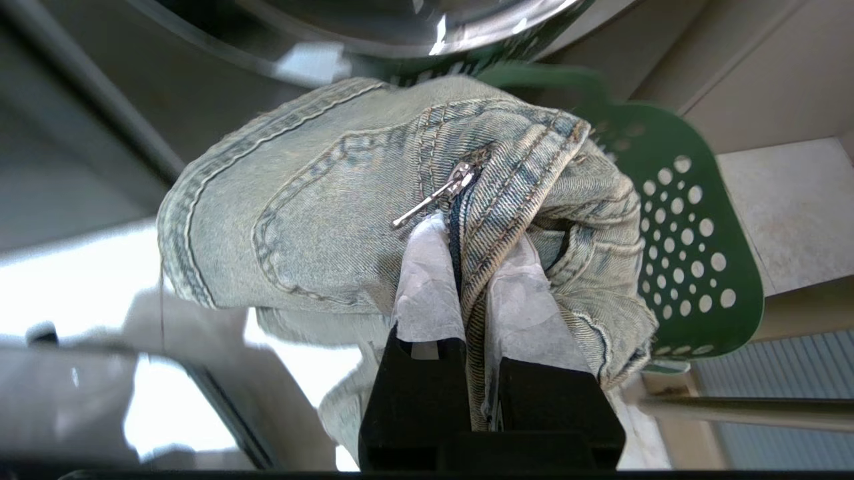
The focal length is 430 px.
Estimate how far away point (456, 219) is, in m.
0.121
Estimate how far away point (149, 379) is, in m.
0.386
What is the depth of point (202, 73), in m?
0.390
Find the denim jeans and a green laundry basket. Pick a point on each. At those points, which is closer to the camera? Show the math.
Denim jeans: at (280, 244), depth: about 15.9 cm
Green laundry basket: at (701, 282), depth: about 47.6 cm
Compare the depths: 15.9 < 47.6
Closer to the camera: denim jeans
